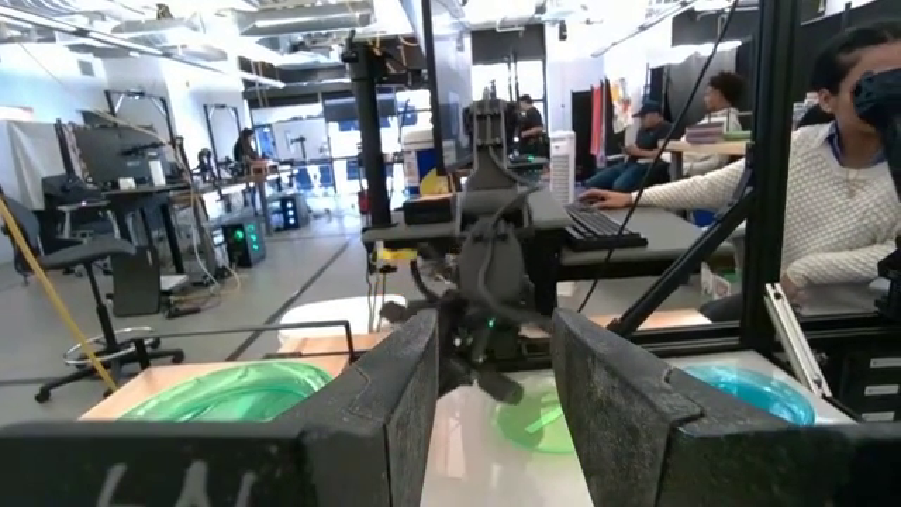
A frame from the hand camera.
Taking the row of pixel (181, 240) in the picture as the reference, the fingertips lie below it.
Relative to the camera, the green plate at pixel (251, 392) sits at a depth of 36.2cm.
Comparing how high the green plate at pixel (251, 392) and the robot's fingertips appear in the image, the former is lower.
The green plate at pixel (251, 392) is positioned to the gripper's left.
